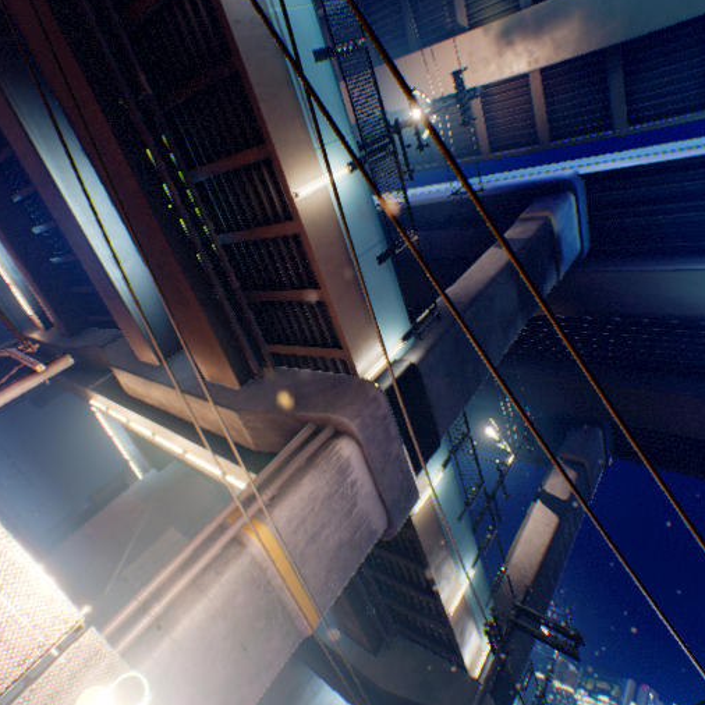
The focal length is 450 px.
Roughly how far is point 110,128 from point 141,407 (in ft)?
36.3

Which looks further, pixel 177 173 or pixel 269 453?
pixel 269 453

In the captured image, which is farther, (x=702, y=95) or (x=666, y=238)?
(x=666, y=238)

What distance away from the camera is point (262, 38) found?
332 inches

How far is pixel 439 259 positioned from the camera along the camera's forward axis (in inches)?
1021

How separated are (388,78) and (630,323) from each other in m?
17.4

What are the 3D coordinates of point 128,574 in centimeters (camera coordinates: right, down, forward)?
(-1112, 1090, 2250)

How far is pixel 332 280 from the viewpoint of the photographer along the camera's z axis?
10651 mm

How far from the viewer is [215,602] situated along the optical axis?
8.43m

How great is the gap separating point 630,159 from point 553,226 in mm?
5448

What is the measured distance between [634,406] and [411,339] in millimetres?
17419

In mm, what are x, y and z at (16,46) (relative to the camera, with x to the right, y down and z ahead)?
(-10072, -9149, 12117)

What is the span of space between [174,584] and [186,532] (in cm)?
1721

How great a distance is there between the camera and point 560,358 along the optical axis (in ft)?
89.9

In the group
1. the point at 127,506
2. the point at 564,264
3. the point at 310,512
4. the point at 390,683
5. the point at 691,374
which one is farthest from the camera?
the point at 127,506

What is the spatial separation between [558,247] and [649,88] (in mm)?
6573

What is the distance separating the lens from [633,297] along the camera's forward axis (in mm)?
21227

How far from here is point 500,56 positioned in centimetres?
1742

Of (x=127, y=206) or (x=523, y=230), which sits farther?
(x=523, y=230)

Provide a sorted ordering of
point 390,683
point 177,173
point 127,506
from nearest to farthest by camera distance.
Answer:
point 177,173 < point 390,683 < point 127,506

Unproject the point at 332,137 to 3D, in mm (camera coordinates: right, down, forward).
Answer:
(-486, -5075, 10073)

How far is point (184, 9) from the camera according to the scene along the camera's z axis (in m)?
8.64

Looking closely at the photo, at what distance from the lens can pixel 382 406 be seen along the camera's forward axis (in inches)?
444
